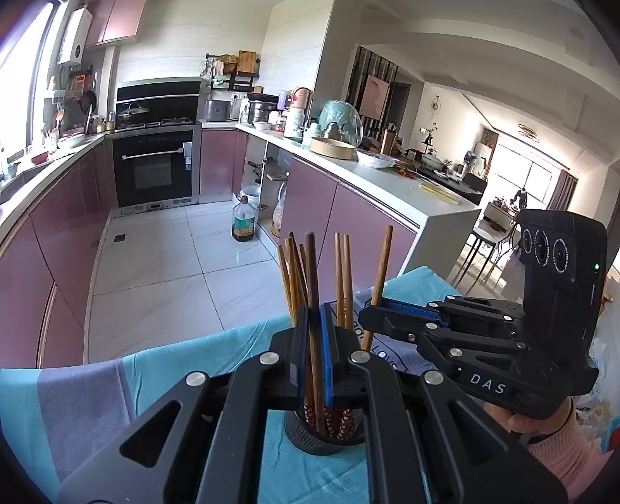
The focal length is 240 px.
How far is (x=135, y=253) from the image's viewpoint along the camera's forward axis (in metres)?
1.411

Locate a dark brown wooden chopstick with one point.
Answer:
(312,271)

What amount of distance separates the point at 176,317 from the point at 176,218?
44.59 inches

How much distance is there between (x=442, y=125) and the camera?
4221 millimetres

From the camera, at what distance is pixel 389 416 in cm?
5.1

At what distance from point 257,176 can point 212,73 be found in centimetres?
142.2

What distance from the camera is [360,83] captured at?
2.937 meters

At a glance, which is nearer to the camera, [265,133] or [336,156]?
[336,156]

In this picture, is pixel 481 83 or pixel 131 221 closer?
pixel 131 221

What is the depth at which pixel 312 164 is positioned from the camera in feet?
3.652

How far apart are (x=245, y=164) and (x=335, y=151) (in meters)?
1.162

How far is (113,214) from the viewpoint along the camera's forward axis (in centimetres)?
166.4

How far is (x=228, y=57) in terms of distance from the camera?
1821 millimetres

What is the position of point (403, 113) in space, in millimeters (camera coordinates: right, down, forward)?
(1702, -2555, 3727)

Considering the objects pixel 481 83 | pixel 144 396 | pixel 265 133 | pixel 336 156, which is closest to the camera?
pixel 144 396

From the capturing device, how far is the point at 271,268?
5.323ft

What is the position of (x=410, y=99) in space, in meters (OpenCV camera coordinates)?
(1.865, -2.860, 3.587)

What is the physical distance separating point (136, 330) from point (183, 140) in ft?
5.327
